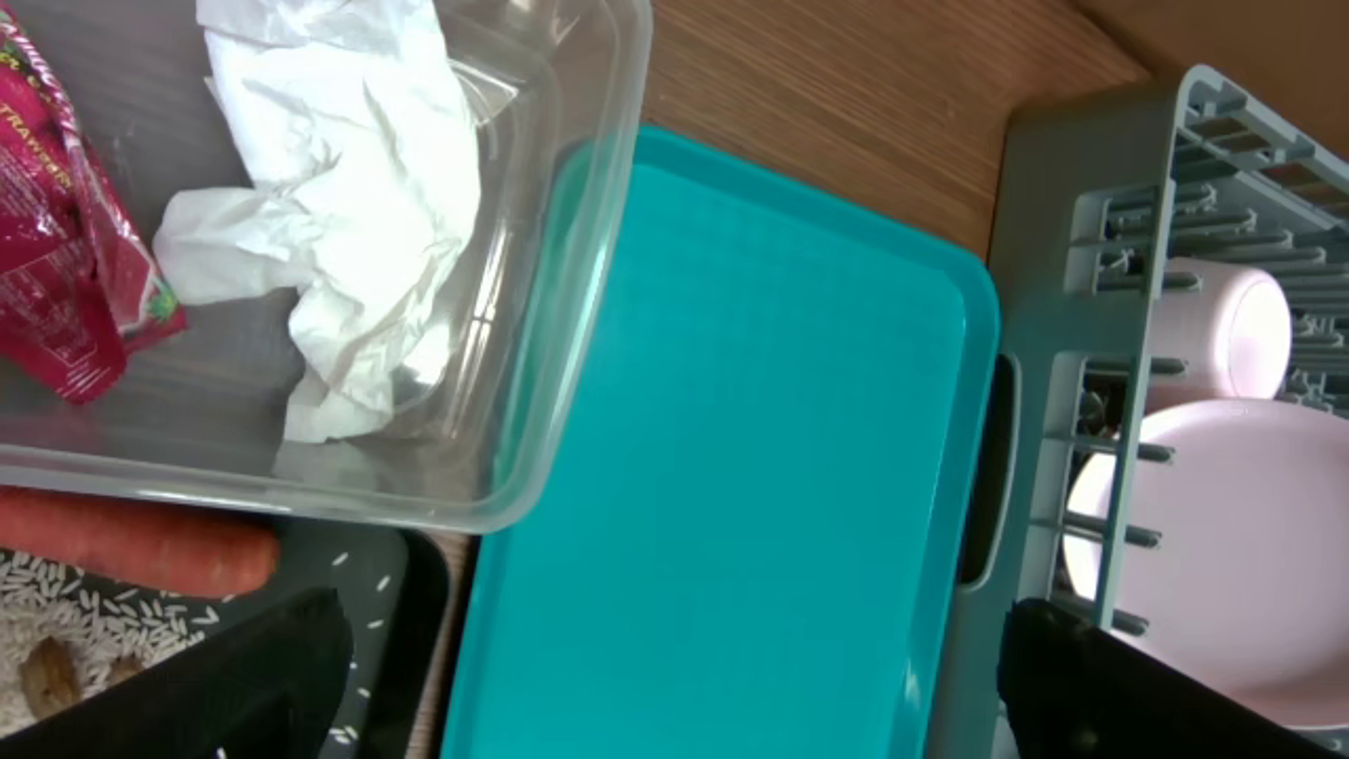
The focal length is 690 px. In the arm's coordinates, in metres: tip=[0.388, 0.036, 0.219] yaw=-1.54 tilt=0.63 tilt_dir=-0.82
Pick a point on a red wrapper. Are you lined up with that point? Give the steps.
Red wrapper: pixel (87, 296)
Going straight down, the gripper lands at: (425, 433)
Gap right in the image ≈ -0.105 m
Gap up in the image ≈ 0.053 m
Image right, in the arm's axes = (cos(yaw), sin(yaw)) = (cos(-1.54), sin(-1.54)) = (0.031, -1.000)
Image up, in the arm's axes = (-sin(yaw), cos(yaw)) = (1.000, 0.031)
Move = gap right * image right + gap up * image up = -0.105 * (0.031, -1.000) + 0.053 * (1.000, 0.031) = (0.050, 0.107) m
New position = tip + move = (0.388, 0.036) + (0.050, 0.107) = (0.438, 0.143) m
Distance to move = sqrt(0.050^2 + 0.107^2) = 0.118 m
Lined up (within 0.02 m)? 0.118 >= 0.02, so no
